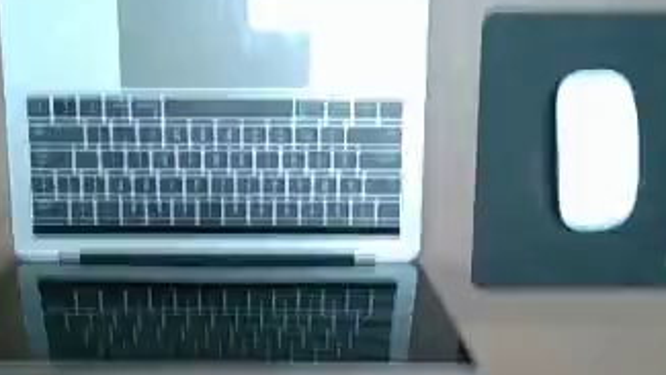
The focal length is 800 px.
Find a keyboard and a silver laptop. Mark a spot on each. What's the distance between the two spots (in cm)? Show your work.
Keyboard: at (121, 162), depth ≈ 58.4 cm
Silver laptop: at (218, 117), depth ≈ 57.8 cm
Gap in the image plane ≈ 7.8 cm
Depth gap = 58.4 − 57.8 = 0.6 cm
Total distance = √(gap in the image plane² + depth gap²) = √(7.8² + 0.6²) = 7.8 cm
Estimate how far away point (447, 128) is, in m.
0.586
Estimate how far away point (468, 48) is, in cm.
57.5
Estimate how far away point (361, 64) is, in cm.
57.1
